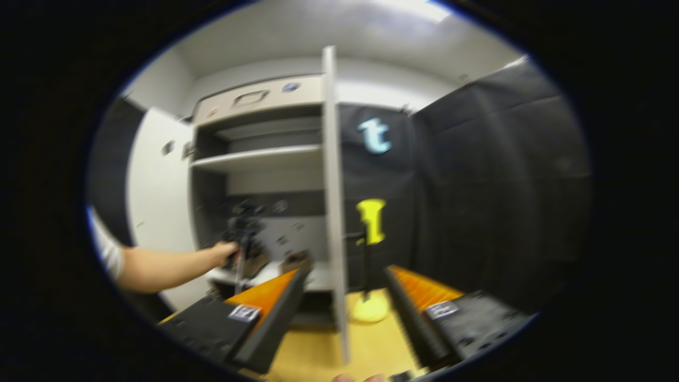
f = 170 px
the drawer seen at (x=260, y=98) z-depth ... 416 millimeters
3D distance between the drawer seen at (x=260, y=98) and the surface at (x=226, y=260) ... 548 millimeters
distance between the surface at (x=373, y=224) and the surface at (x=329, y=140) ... 1003 millimeters
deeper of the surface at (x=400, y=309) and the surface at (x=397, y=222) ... the surface at (x=397, y=222)
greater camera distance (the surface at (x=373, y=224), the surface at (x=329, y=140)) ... the surface at (x=373, y=224)
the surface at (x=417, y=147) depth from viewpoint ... 1169 millimeters
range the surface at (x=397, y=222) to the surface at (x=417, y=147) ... 662 millimeters
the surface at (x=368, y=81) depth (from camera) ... 1270 millimeters
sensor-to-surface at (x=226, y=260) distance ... 344 millimeters
